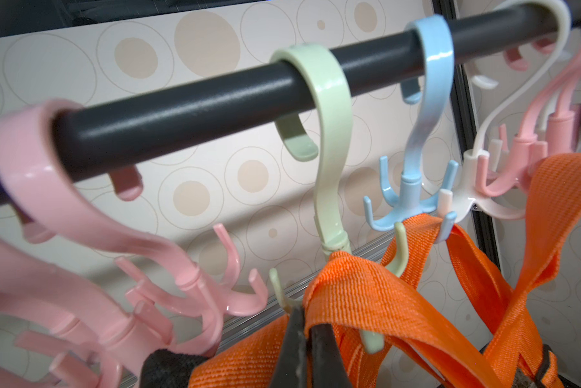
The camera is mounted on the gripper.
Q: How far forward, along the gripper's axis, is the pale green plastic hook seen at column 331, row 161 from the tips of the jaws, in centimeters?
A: 1.2 cm.
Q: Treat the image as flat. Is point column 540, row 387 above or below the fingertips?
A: Below.
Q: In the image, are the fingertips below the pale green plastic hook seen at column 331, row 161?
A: Yes.
